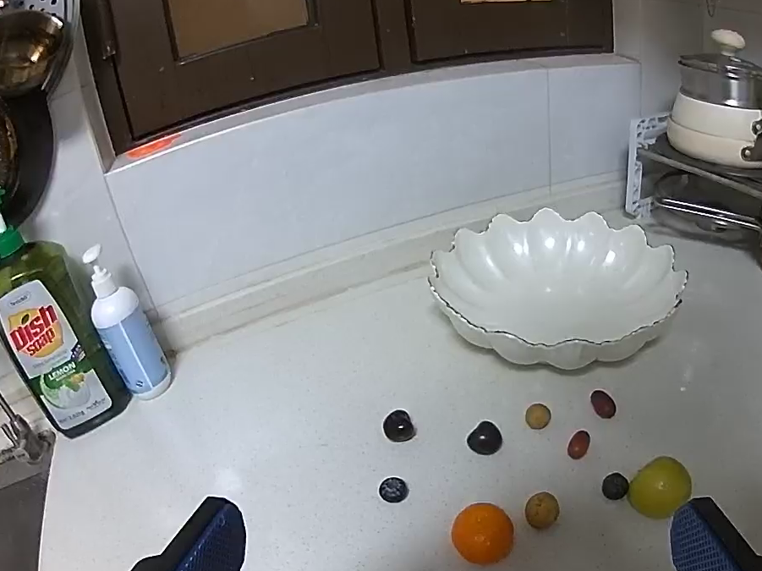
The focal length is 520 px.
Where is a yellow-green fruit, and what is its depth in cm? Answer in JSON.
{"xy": [663, 482], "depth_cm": 35.1}
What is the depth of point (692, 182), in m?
0.806
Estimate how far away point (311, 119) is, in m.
0.549
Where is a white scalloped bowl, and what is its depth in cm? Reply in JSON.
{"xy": [569, 295], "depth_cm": 61.1}
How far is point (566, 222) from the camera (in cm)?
65.1
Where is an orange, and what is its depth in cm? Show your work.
Pixel: (485, 532)
Opposite edges: (451, 533), (513, 533)
Span in pixels = 513 − 451 = 62 px
True span ≈ 4.4 cm
Depth = focal length × true span ÷ span in pixels = 520 × 4.4 ÷ 62 = 36.9 cm
